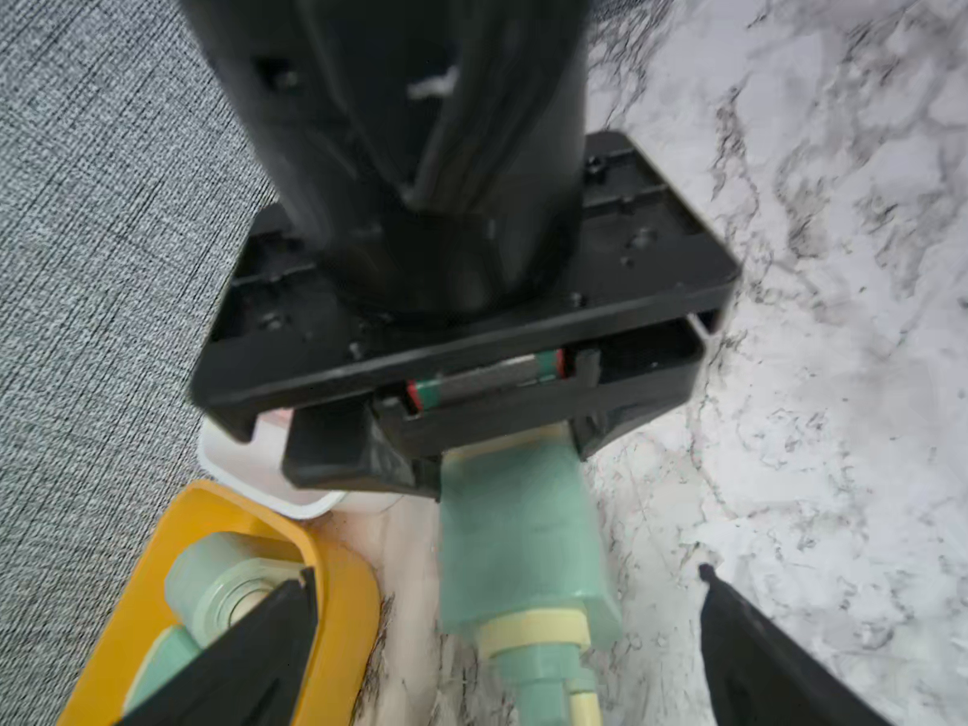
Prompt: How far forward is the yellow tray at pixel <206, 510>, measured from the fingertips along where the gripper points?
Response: It's 21.2 centimeters.

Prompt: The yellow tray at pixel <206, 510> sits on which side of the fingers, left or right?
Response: Left, I think.

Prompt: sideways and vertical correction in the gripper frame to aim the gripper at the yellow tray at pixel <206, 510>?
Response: It's 26.3 centimeters to the left and 18.4 centimeters down in the gripper's frame.

